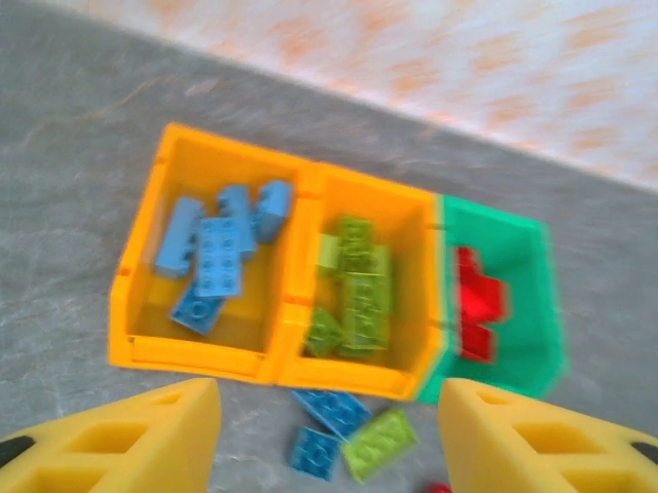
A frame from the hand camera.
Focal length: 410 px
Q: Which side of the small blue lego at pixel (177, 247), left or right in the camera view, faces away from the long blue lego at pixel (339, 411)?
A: left
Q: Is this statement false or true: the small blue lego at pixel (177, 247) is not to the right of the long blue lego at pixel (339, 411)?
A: true
